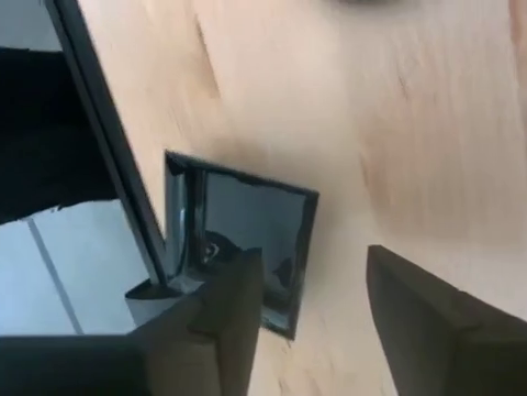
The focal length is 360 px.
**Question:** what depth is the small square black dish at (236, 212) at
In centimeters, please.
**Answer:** 13.7 cm.

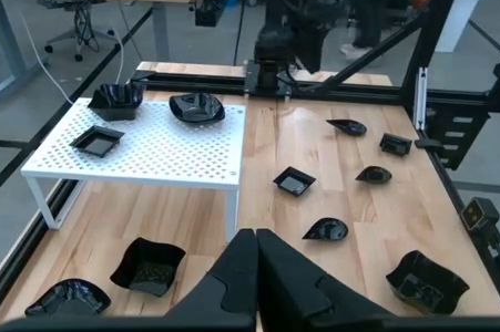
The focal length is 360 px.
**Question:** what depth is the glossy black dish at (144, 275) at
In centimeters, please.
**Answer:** 52.5 cm.

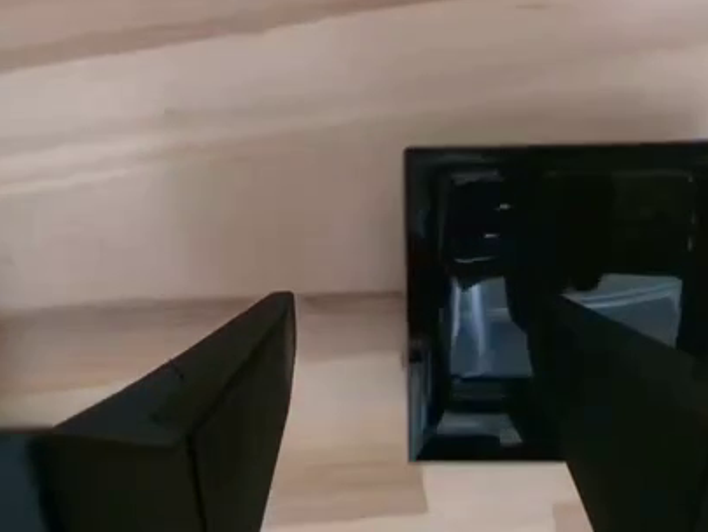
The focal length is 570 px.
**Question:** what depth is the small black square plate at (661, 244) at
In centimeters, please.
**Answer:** 9.3 cm.

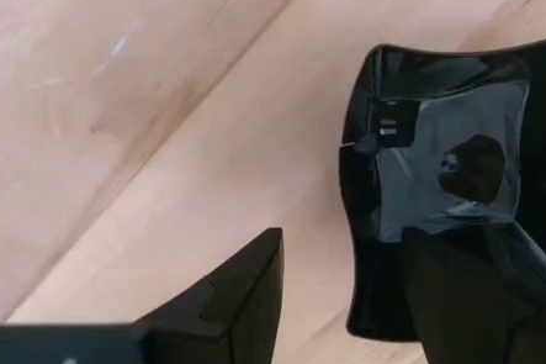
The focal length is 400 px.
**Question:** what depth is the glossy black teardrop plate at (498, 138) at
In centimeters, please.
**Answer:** 10.0 cm.

